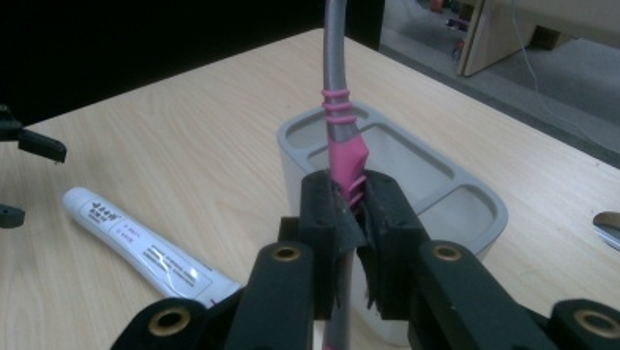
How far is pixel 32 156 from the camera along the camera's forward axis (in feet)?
1.34

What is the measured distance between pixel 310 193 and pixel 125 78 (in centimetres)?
90.3

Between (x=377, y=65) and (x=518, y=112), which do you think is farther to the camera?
(x=518, y=112)

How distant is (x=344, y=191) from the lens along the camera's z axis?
0.337ft

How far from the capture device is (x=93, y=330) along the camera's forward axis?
0.860 ft

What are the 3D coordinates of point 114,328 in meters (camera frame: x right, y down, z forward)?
(-0.150, 0.118, 0.262)

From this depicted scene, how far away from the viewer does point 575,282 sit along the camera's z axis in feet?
0.89

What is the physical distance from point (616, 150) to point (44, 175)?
167.0 centimetres

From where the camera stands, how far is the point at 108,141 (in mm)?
423

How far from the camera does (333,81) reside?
0.10 meters

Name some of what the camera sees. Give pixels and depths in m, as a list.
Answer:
- tube (138,242): 0.287 m
- holder (461,202): 0.210 m
- toothbrush (339,87): 0.106 m

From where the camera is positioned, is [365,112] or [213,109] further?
[213,109]

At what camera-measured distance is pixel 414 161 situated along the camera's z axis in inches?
9.30

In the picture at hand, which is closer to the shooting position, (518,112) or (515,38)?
(518,112)

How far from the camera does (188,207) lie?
0.34 meters

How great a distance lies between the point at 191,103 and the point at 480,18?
1401 mm

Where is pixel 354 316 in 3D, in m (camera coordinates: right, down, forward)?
(0.034, 0.107, 0.260)

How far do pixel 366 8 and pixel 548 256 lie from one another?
39.83 inches
